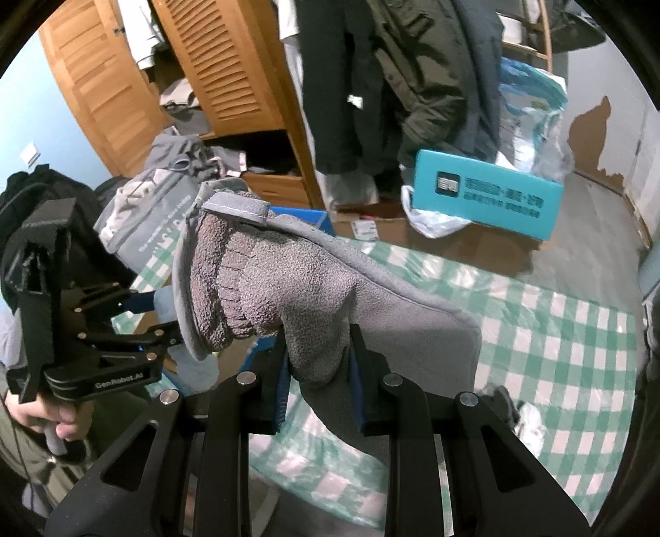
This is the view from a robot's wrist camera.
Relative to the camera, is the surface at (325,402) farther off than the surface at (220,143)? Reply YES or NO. NO
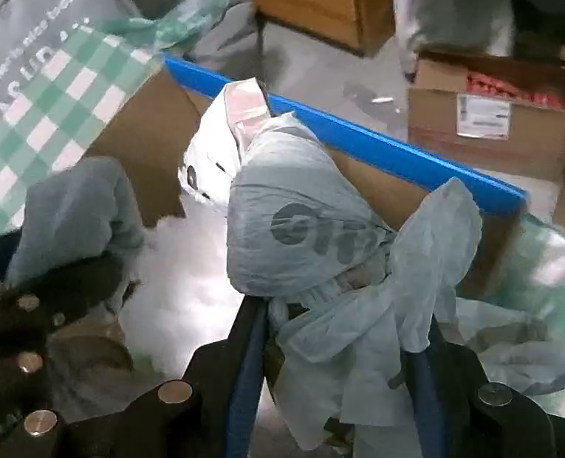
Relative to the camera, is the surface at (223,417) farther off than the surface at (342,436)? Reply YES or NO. NO
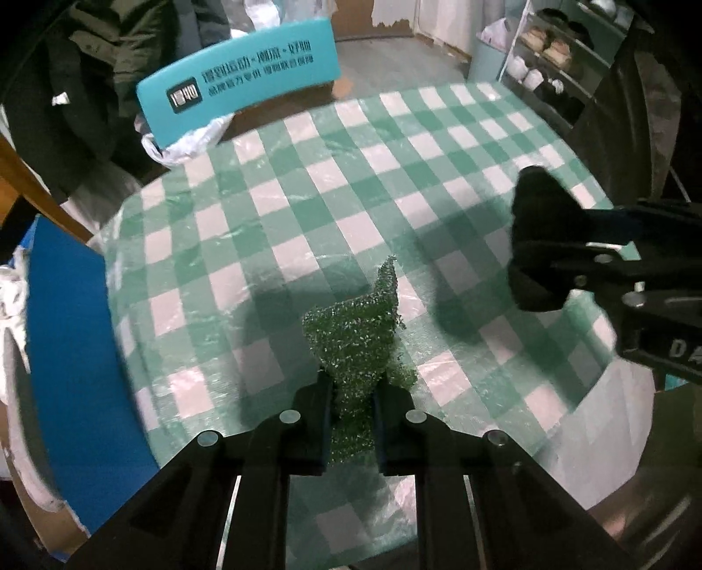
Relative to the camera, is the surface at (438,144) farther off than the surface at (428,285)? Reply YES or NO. YES
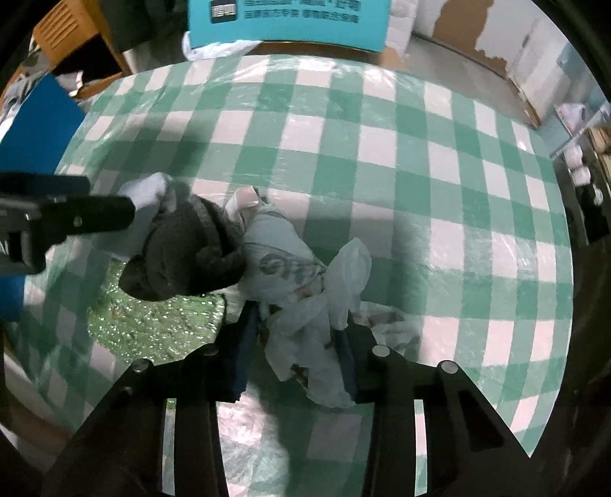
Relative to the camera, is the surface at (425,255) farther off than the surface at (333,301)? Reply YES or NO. YES
